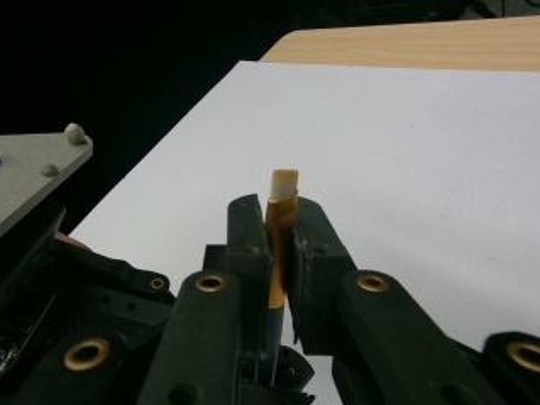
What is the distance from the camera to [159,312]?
0.138 meters

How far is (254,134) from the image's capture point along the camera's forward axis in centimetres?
41.2

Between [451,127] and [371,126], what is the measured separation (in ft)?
0.214

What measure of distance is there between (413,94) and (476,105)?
0.056 m

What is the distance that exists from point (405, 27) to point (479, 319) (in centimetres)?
37.1

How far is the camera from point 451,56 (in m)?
0.383

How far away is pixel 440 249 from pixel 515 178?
68 mm

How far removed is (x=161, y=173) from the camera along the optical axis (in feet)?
1.468

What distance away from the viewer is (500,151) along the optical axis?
0.265 metres

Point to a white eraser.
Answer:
(283,182)

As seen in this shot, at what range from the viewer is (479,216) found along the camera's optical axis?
24.2 cm

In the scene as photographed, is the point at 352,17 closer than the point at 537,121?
No

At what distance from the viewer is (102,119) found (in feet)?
3.228

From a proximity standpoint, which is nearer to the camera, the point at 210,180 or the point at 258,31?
the point at 210,180

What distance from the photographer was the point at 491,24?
1.270 feet

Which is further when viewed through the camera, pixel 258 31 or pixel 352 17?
pixel 352 17

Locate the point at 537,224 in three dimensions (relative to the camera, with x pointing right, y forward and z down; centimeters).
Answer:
(15.3, 22.4, 1.3)

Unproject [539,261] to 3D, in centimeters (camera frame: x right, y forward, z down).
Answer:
(14.5, 21.1, 3.2)
